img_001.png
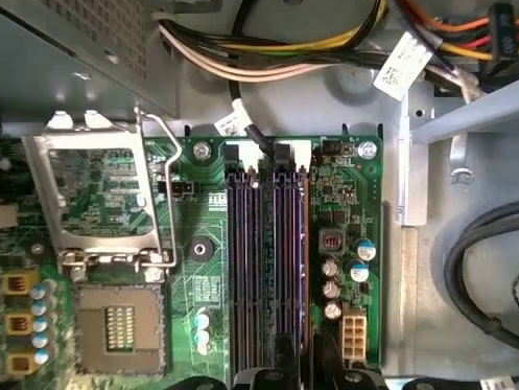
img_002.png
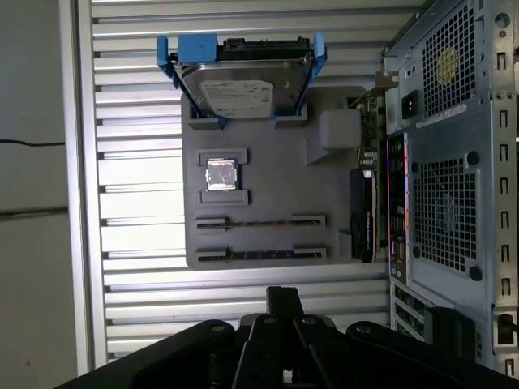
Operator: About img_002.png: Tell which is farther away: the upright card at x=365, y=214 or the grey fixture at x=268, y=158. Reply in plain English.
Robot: The grey fixture, I'd say.
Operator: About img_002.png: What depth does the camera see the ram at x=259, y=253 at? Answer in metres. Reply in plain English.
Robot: Its depth is about 0.368 m.
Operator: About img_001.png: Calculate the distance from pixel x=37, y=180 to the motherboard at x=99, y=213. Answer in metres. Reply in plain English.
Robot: approx 0.029 m
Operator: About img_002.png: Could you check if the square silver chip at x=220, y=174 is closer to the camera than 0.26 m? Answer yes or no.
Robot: no
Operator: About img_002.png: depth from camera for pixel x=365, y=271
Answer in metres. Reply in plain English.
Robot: Depth: 0.379 m.
